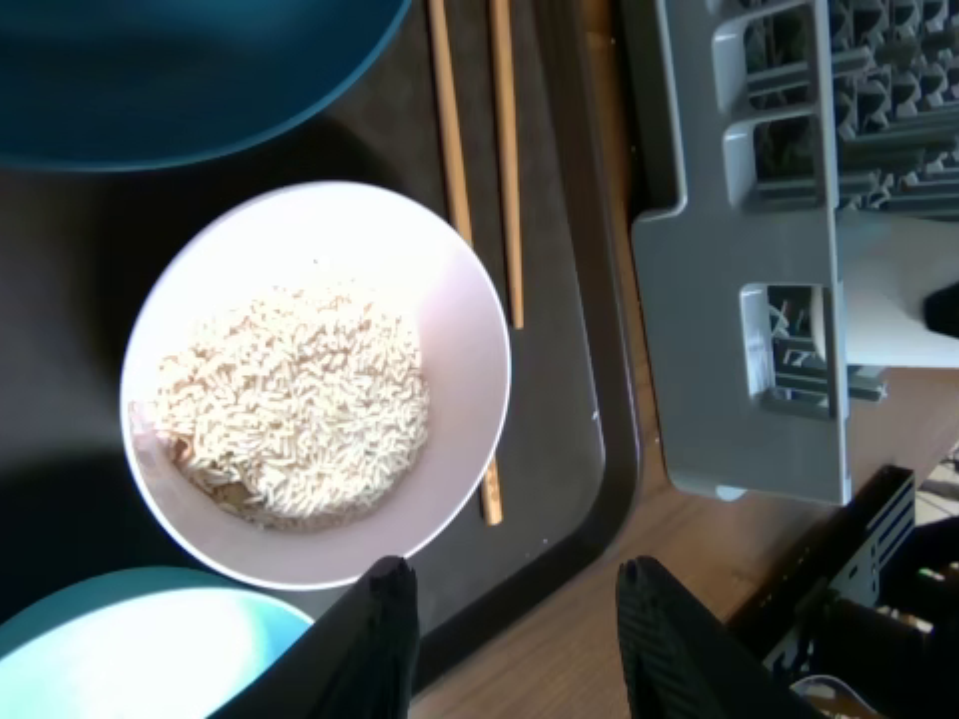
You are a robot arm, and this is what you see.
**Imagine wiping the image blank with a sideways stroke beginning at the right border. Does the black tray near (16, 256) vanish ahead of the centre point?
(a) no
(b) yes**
(a)

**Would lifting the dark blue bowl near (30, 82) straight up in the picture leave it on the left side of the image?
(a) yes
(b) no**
(a)

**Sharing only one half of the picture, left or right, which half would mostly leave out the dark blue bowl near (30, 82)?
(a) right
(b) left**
(a)

